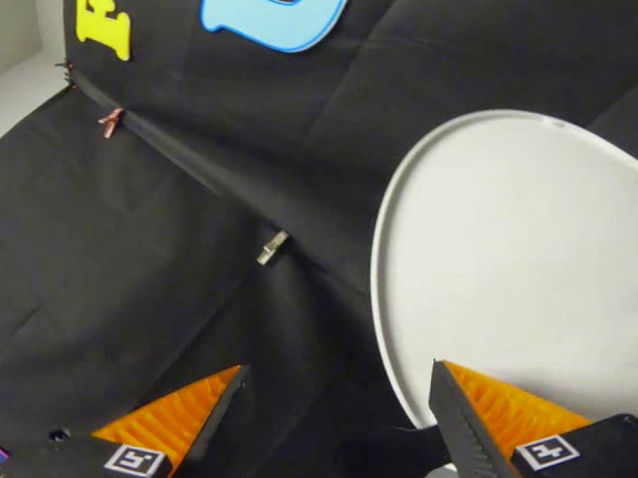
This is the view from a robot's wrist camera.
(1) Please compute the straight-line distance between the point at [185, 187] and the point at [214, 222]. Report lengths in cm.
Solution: about 16.6 cm
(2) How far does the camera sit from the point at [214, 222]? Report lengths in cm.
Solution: about 101.1 cm
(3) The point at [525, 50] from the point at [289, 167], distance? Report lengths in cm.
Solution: about 65.6 cm
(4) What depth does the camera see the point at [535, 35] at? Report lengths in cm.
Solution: about 38.5 cm
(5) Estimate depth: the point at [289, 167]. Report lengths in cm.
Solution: about 93.0 cm
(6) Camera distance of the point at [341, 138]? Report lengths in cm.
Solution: about 76.5 cm
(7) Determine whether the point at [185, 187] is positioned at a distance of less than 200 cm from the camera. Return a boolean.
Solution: true
